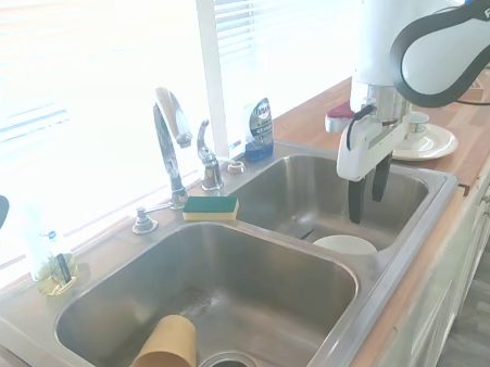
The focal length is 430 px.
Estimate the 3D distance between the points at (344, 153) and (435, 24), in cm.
20.2
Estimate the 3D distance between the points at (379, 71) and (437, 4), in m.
0.10
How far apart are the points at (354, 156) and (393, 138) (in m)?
0.14
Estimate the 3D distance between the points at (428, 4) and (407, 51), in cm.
11.6
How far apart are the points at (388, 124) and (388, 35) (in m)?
0.13
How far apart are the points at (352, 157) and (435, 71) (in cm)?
16.9
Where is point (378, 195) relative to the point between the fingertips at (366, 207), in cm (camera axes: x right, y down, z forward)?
2.6, -2.3, 2.3
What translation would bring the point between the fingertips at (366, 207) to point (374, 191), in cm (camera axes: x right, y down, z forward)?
1.8, -3.1, 2.4
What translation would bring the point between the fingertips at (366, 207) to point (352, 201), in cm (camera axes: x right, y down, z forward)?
-3.3, -0.8, -5.5
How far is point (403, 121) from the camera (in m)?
0.72
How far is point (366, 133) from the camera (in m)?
0.60
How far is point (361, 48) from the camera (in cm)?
59.0
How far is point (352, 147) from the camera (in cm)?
60.2
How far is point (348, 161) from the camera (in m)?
0.61
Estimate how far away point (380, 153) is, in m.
0.67
